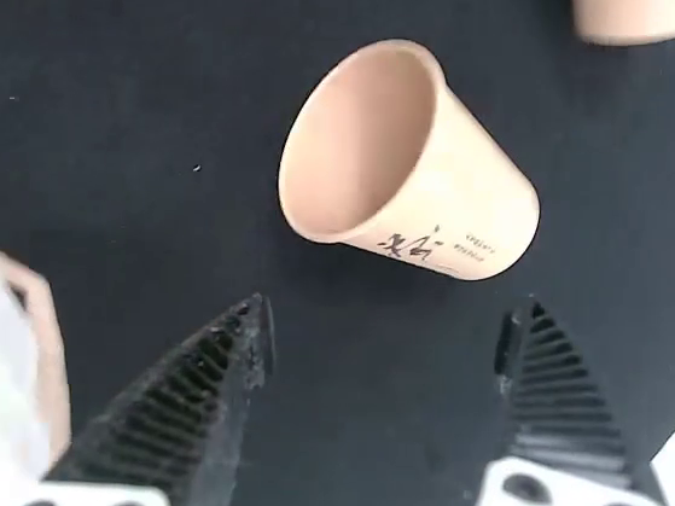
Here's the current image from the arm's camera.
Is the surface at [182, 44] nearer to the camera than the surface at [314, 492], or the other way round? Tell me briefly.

Closer: the surface at [182, 44]

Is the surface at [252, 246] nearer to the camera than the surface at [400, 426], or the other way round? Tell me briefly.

Closer: the surface at [252, 246]

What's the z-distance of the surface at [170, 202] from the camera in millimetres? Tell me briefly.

205mm, roughly.

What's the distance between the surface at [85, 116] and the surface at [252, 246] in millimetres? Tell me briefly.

Straight line: 80mm.

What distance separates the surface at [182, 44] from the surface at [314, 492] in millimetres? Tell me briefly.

About 226mm.

